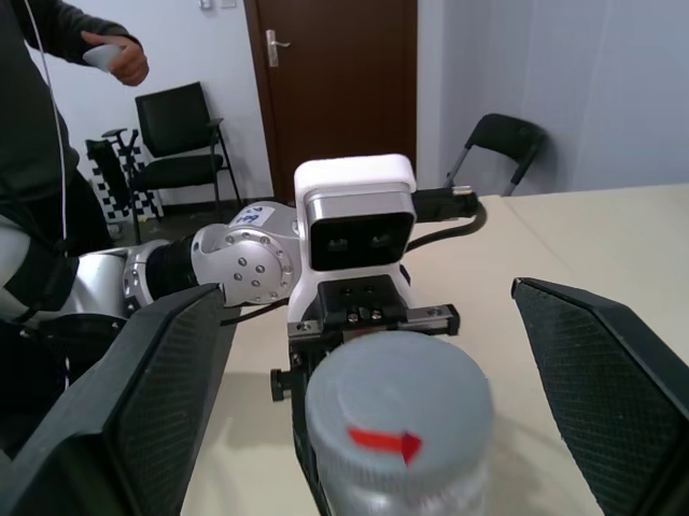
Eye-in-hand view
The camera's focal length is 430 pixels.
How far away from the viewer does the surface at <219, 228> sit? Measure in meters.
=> 0.292 m
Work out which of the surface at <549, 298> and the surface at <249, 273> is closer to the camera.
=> the surface at <549, 298>
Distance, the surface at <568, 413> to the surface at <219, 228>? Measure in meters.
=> 0.250 m
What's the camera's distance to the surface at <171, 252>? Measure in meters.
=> 0.292 m
